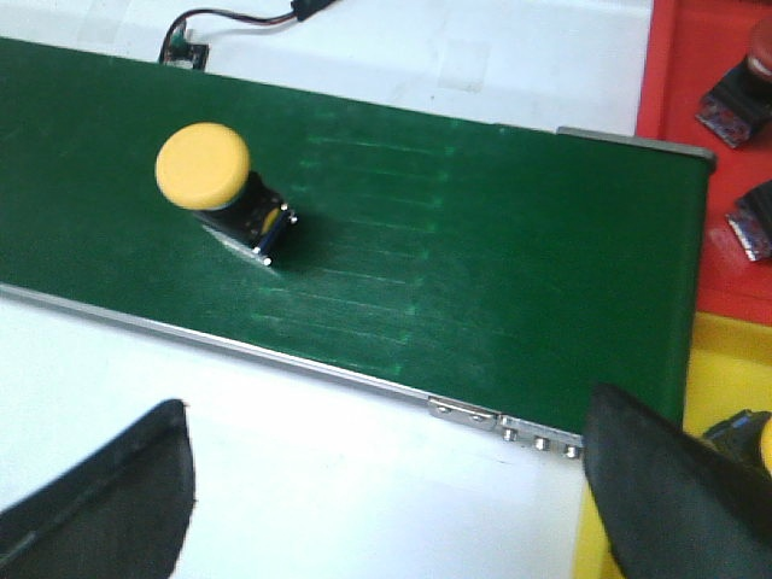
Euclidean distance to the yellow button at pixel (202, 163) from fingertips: 16 centimetres.
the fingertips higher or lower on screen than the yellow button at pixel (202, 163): Lower.
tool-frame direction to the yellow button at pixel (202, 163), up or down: Up.
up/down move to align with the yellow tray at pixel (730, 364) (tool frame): 9 centimetres down.
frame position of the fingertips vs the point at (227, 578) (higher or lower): Higher.
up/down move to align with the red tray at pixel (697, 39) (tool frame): 8 centimetres up.
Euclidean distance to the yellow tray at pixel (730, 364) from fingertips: 29 centimetres.
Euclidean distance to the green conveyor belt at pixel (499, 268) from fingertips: 19 centimetres.
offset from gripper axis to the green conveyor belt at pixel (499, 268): 5 centimetres right, 3 centimetres down.
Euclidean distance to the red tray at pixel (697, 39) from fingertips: 40 centimetres.
